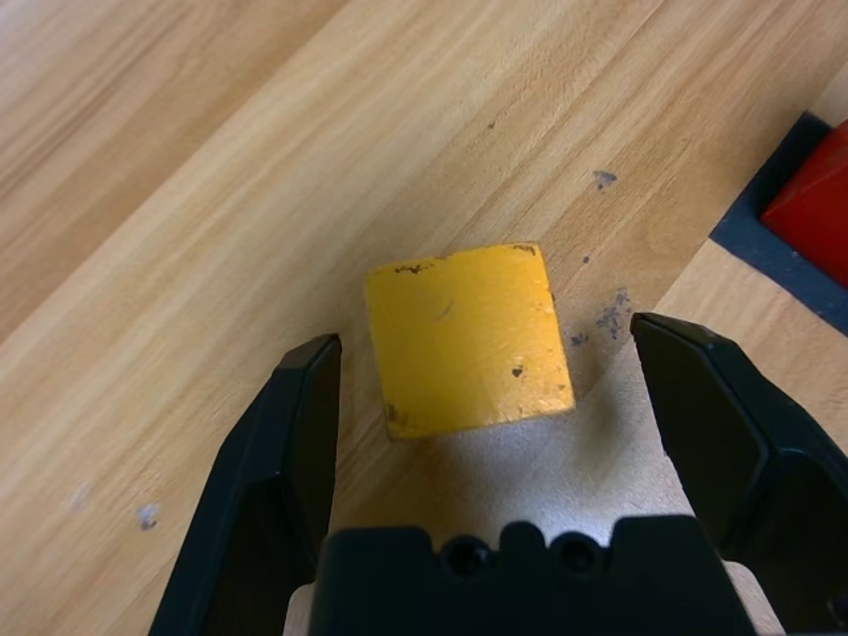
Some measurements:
**Question:** Not the length, the width: how wide is the yellow block? I need it in millimeters. Return JSON.
**Answer:** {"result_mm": 38}

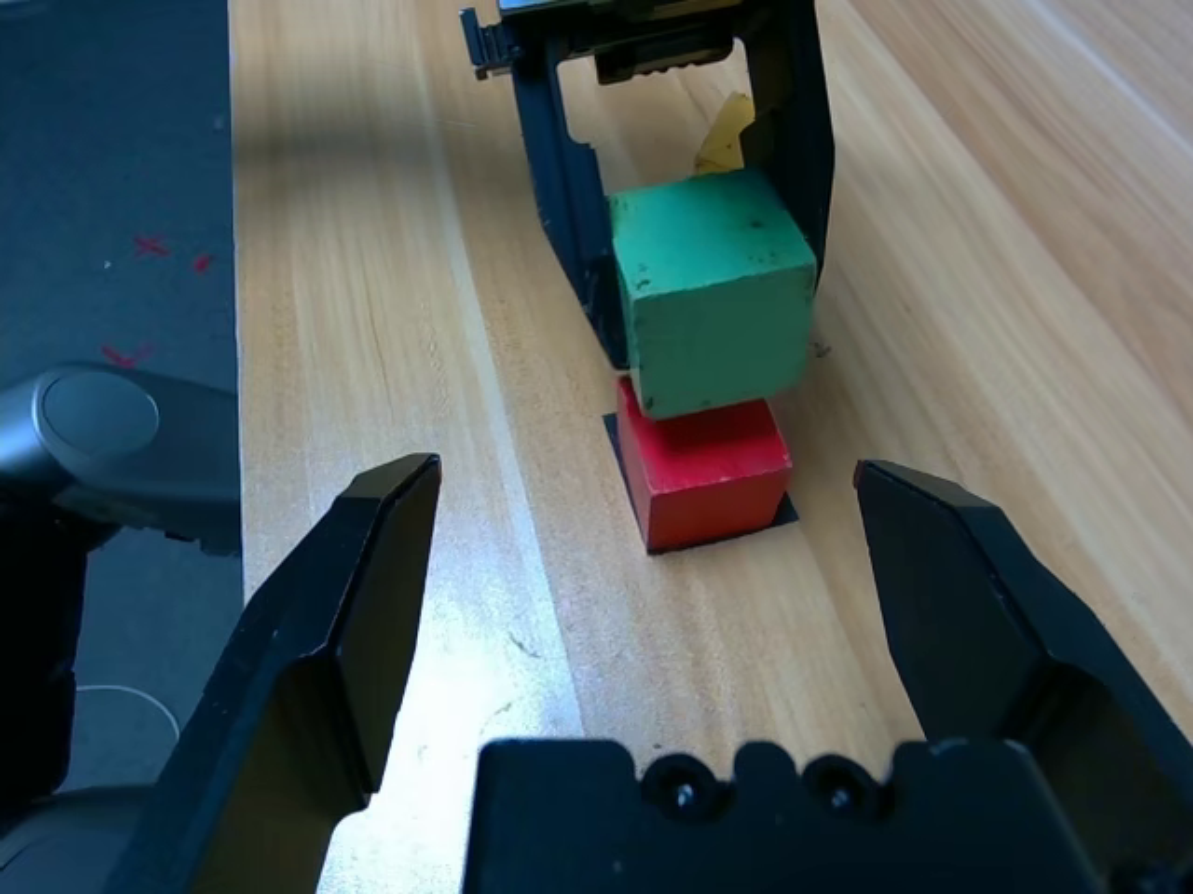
**Question:** Not the length, the width: how wide is the green block at x=716, y=287? I need it in millimeters. Return JSON.
**Answer:** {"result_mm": 42}

